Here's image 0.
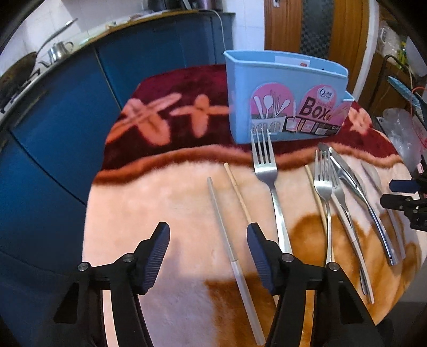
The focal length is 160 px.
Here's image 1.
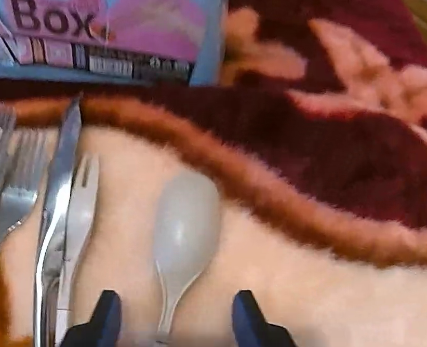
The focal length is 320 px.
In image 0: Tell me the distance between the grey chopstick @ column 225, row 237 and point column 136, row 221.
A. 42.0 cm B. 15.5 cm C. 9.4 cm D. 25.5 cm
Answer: C
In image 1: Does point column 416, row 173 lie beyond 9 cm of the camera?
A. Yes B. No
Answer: A
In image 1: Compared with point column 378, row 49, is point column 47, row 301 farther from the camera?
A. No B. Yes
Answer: A
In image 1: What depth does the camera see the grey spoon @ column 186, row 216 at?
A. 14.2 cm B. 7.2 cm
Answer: A
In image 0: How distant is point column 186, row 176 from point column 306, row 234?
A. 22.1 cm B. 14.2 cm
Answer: B
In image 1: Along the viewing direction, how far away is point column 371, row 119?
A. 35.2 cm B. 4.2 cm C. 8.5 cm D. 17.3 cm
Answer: D
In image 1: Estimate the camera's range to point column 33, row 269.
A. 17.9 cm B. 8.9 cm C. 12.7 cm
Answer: C
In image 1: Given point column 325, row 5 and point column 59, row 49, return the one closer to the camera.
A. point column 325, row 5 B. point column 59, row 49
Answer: B
